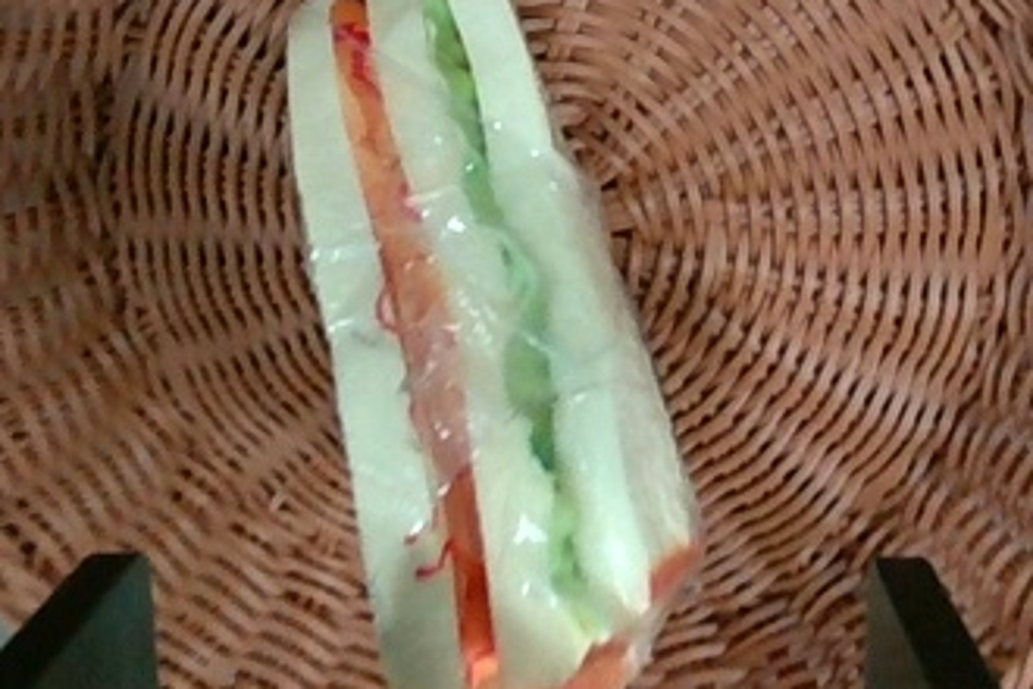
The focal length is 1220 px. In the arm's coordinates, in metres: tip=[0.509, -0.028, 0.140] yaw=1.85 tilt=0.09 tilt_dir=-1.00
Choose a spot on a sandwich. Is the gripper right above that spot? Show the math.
Sandwich: at (483, 342)
Spot straight below the gripper: (550, 473)
Offset right in the image ~ -0.013 m
Offset up in the image ~ 0.017 m
Image right, in the arm's axes = (cos(yaw), sin(yaw)) = (cos(1.85), sin(1.85)) = (-0.276, 0.961)
Image up, in the arm's axes = (-sin(yaw), cos(yaw)) = (-0.961, -0.276)
Move = offset right * image right + offset up * image up = -0.013 * (-0.276, 0.961) + 0.017 * (-0.961, -0.276) = (-0.013, -0.017) m
Goal = tip + move = (0.509, -0.028) + (-0.013, -0.017) = (0.496, -0.045) m
Length of the move = sqrt((-0.013)**2 + (-0.017)**2) = 0.021 m
Lined up (within 0.02 m)? 0.021 >= 0.02, so no
